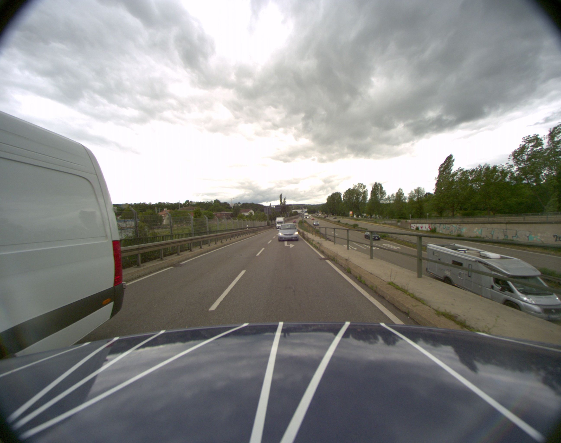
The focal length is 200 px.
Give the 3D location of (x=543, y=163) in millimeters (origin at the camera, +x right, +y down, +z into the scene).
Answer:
(45963, -10540, 34634)

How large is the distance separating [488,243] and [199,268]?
141ft

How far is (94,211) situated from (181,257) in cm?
812

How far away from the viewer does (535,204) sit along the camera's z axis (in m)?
40.3

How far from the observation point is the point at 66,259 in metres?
2.01

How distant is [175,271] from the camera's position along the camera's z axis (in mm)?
7537

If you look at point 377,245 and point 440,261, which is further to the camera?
point 377,245

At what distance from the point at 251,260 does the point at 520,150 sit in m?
57.7

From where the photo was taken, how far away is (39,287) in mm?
1755

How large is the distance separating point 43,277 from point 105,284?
0.65 meters

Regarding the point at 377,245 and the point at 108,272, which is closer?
the point at 108,272

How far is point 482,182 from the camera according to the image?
41.9 meters

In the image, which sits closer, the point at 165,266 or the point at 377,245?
the point at 165,266

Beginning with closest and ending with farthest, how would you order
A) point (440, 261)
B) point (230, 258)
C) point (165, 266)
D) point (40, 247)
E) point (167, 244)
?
point (40, 247)
point (165, 266)
point (167, 244)
point (230, 258)
point (440, 261)

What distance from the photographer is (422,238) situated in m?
38.8

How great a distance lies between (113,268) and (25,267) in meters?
0.85

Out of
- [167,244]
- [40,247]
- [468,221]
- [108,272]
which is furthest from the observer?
[468,221]

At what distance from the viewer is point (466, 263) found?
1344 cm

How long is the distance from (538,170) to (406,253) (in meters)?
39.2

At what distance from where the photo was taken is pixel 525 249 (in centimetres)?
2647

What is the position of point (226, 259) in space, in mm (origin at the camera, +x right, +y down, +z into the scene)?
(-2654, 1737, 9440)

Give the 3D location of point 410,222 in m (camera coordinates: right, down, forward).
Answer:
(36.24, -0.25, 55.45)

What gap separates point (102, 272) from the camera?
2.37m
